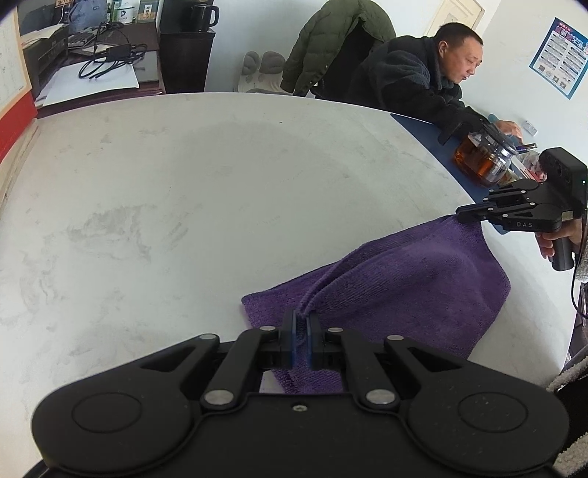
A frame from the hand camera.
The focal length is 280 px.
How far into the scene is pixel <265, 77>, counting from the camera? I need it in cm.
About 157.7 centimetres

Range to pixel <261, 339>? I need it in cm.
About 9.7 centimetres

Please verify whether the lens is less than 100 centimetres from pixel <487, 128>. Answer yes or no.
Yes

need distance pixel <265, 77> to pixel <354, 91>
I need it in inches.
About 35.0 inches

